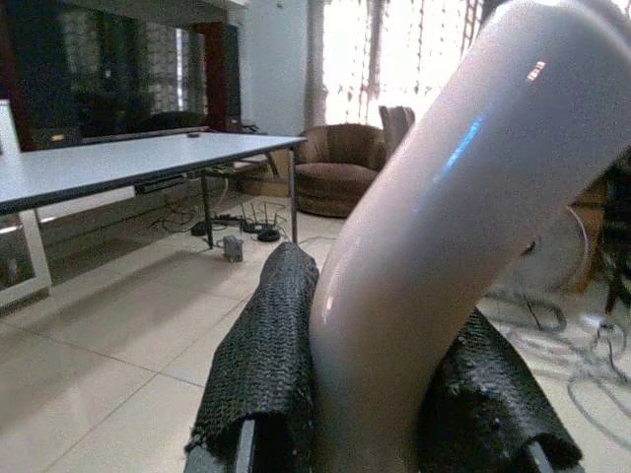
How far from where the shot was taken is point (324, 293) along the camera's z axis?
6.4cm

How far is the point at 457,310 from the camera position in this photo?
2.31 inches

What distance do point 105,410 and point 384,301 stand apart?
1249 millimetres

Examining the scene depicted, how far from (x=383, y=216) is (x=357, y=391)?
1.08 inches

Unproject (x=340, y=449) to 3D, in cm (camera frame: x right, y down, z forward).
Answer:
(0.4, 3.6, 6.5)

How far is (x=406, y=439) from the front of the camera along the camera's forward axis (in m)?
0.065

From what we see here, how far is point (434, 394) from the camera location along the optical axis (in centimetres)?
6.0

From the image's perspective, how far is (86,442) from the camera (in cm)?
96.9

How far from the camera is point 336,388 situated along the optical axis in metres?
0.062

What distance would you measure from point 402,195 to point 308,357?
0.095 feet

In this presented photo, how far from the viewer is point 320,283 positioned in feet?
0.221

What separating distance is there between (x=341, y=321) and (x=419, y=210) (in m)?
0.021

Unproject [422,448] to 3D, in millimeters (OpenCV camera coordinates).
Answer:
(18, 36, 66)

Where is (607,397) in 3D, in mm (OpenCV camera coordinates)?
(783, 445, 1070)

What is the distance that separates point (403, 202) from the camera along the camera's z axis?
61 millimetres

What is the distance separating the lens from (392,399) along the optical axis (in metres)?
0.062
